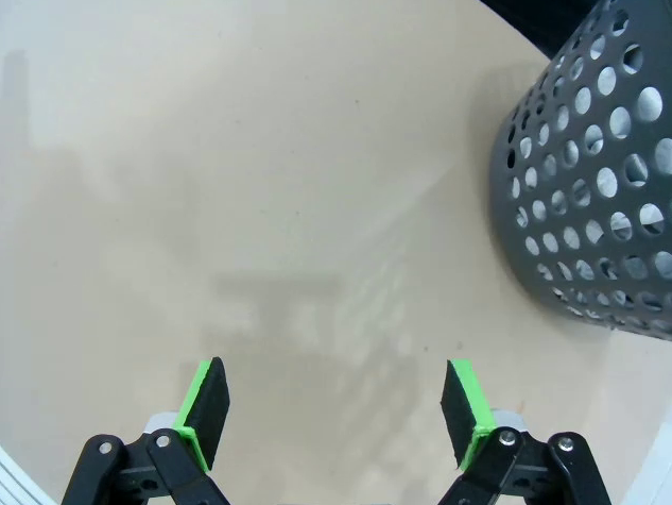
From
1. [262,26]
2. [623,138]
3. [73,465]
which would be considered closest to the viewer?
[623,138]

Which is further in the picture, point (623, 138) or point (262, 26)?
point (262, 26)

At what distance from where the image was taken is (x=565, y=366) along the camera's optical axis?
0.269 metres

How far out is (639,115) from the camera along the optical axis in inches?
4.41

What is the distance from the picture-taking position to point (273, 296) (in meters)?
0.235

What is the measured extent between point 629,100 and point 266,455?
273 millimetres

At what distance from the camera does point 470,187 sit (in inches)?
10.84

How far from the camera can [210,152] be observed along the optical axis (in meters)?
0.242

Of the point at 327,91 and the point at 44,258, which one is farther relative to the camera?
the point at 327,91

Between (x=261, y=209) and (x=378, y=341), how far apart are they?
0.113m

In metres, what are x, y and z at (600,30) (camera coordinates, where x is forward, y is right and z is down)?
(0.130, 0.126, -0.108)

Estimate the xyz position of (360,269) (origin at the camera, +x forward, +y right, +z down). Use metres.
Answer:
(0.248, 0.016, 0.011)

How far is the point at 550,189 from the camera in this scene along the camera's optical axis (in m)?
0.191

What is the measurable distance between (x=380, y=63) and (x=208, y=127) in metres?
0.143

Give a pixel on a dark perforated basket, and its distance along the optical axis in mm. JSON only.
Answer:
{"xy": [592, 188], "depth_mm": 155}

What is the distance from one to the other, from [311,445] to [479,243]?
0.601 ft

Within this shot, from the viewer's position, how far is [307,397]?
22.8 cm

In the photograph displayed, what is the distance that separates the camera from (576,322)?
0.278 metres
